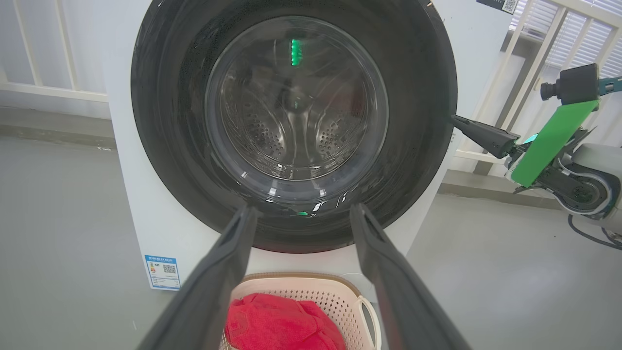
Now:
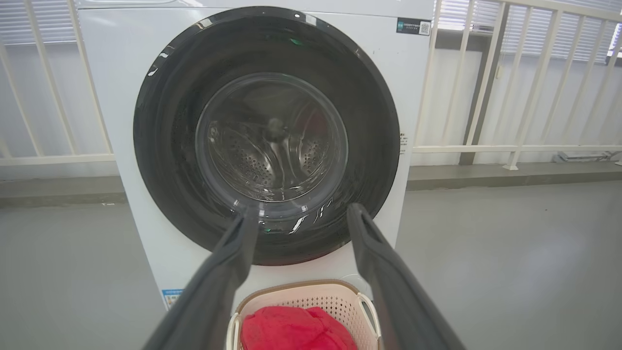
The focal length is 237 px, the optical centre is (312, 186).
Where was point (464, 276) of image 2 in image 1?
[464, 291]
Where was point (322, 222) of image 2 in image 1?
[338, 210]
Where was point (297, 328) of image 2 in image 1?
[289, 325]
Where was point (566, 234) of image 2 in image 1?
[570, 265]
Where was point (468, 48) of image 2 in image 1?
[514, 52]
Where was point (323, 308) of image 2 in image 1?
[317, 303]
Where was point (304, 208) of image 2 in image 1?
[322, 192]
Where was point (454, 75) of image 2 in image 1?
[493, 78]
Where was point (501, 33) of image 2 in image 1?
[551, 42]
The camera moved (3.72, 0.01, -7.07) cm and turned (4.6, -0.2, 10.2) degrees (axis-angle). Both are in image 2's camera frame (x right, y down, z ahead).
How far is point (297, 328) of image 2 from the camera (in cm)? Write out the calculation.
In image 1: (289, 325)
Lens distortion: small
Corrected for the turn = (289, 325) rotated by (-4.6, 0.2, -10.2) degrees = (317, 354)
Parallax in y = 354 - 328 = 26 px
Pixels from centre = 354 - 186 = 168 px
Depth = (focal length * move down - pixels from centre * move ahead) / parallax = (237 * 0.01 - 168 * (-7.07)) / 26 = (2.37 - (-1187.76)) / 26 = 1190.13 / 26 = 45.8 cm
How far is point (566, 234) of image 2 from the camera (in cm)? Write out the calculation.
In image 1: (570, 265)
Lens distortion: too large to triangulate
Depth: about 107.6 cm
